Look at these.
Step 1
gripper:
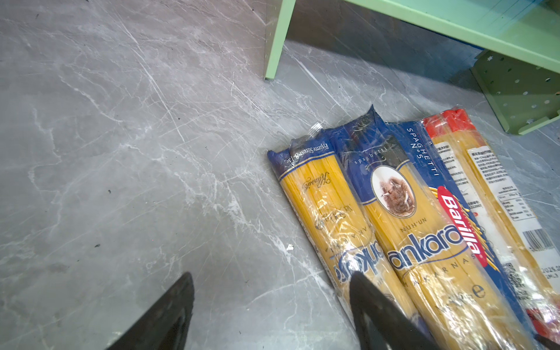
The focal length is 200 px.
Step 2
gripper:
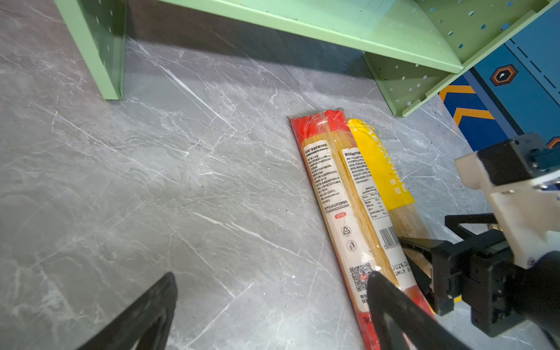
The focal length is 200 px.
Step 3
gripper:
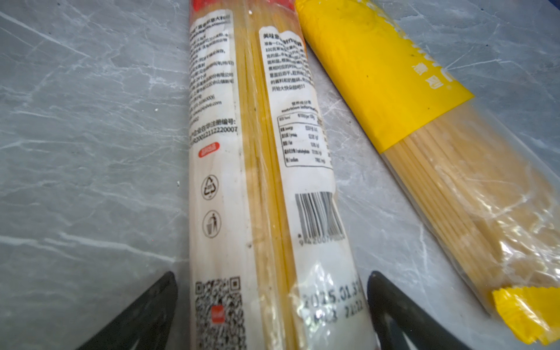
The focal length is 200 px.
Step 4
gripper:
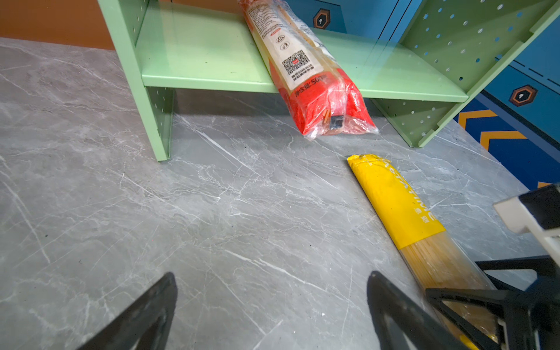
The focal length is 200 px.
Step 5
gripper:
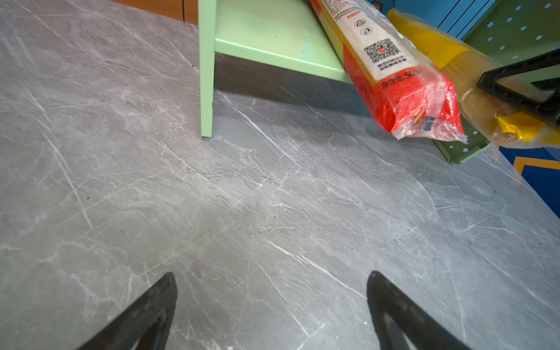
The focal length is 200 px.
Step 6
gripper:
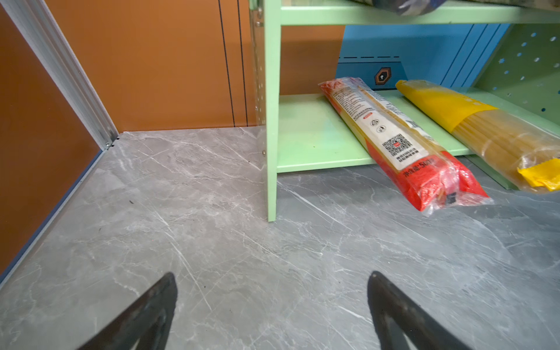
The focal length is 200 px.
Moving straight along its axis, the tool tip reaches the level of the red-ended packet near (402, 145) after 6.1 in.
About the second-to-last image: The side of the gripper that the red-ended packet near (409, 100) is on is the right.
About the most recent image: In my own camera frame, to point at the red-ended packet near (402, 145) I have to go up.
